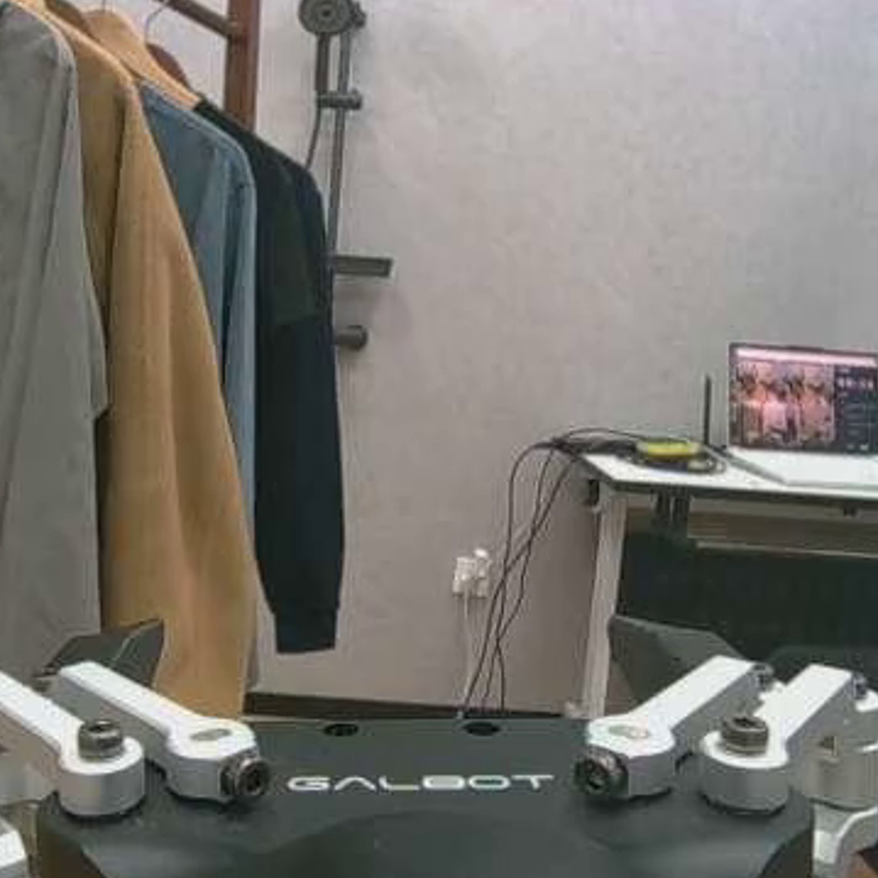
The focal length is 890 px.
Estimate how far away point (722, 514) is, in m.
1.684
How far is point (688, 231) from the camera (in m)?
2.023
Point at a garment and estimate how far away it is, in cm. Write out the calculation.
Position in the image: (299, 531)
Endpoints: (257, 138), (325, 650)
Size in pixels = √((325 - 257)² + (650 - 138)²) = 516 px
Actual size ≈ 65.1 cm
Depth = focal length · actual size / size in pixels = 890 · 65.1 / 516 = 112.3 cm
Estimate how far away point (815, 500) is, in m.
1.631
